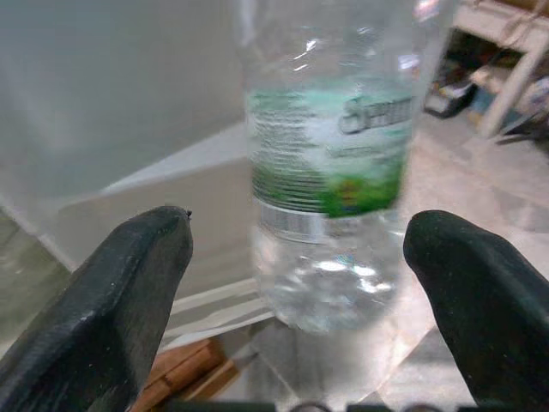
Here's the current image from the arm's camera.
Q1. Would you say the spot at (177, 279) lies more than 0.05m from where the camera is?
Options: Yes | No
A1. Yes

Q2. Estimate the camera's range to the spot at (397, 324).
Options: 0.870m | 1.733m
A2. 0.870m

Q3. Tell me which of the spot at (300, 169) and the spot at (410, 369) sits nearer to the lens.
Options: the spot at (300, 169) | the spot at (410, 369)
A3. the spot at (300, 169)

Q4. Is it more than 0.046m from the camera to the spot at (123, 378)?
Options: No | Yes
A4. Yes

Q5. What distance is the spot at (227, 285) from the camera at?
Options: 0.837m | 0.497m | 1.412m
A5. 0.497m

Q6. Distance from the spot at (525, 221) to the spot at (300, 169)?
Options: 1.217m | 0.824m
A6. 1.217m

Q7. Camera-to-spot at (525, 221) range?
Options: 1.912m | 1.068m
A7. 1.068m

